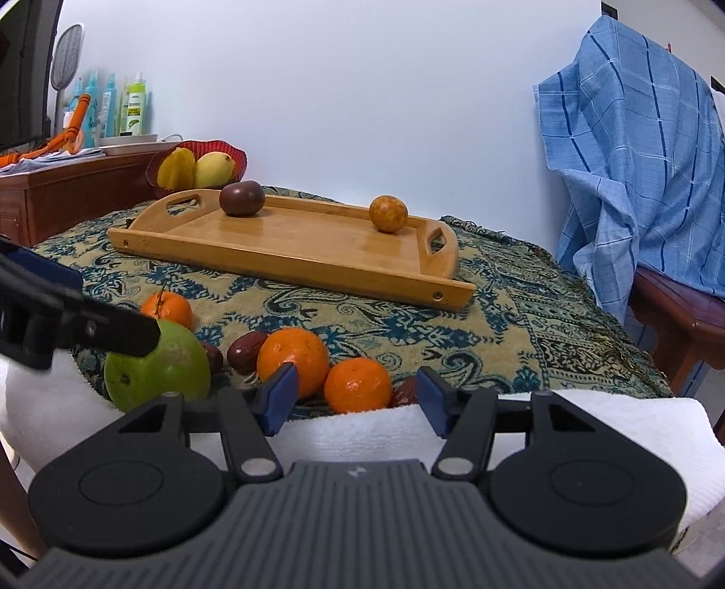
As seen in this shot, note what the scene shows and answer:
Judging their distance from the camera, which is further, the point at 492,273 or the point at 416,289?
the point at 492,273

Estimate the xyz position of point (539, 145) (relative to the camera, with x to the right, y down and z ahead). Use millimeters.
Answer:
(430, -343, 667)

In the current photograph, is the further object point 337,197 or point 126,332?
point 337,197

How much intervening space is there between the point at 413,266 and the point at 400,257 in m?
0.024

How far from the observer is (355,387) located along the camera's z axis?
166 millimetres

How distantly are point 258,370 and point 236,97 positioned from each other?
0.811m

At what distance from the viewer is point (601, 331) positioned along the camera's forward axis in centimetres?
29.6

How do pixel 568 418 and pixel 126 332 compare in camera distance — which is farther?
pixel 126 332

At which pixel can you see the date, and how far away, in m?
(405, 392), 0.175 m

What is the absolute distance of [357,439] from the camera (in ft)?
0.456

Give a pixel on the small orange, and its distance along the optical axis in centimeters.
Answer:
[357,385], 16.7 centimeters

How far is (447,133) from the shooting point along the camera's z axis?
0.698m

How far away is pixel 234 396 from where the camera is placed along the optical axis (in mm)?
88

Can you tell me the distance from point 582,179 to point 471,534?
0.680 metres

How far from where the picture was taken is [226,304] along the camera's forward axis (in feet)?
0.819

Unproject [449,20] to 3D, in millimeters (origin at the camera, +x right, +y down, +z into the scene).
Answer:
(211, -629, 583)

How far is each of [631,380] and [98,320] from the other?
370 millimetres

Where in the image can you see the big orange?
[293, 356]

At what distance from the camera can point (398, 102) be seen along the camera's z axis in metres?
0.687

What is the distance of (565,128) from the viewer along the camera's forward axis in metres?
0.598
